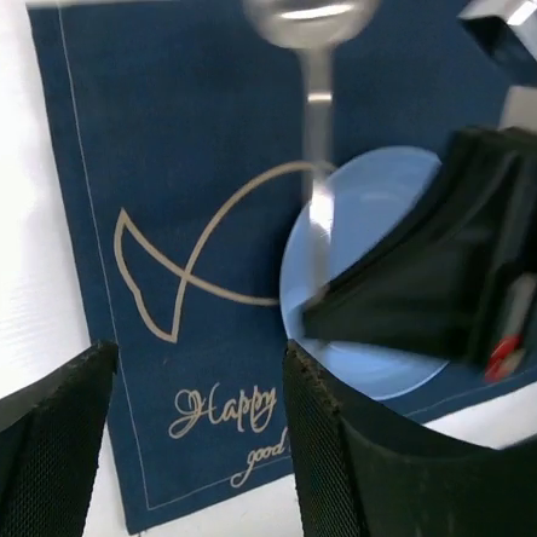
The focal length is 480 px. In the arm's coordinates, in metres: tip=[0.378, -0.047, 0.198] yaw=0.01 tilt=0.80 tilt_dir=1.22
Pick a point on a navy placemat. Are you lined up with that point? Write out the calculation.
Navy placemat: pixel (174, 108)
Spot straight below the gripper: (113, 281)
Offset right in the image ≈ 0.041 m
Offset up in the image ≈ 0.115 m
Image right, in the arm's axes = (cos(yaw), sin(yaw)) = (cos(0.01), sin(0.01)) = (1.000, 0.010)
Image up, in the arm's axes = (-sin(yaw), cos(yaw)) = (-0.010, 1.000)
Move = offset right * image right + offset up * image up = 0.041 * (1.000, 0.010) + 0.115 * (-0.010, 1.000) = (0.040, 0.115) m
Goal = tip + move = (0.378, -0.047) + (0.040, 0.115) = (0.418, 0.068) m
Length of the move = sqrt(0.040^2 + 0.115^2) = 0.122 m
Lined up (within 0.02 m)? 0.122 >= 0.02, so no
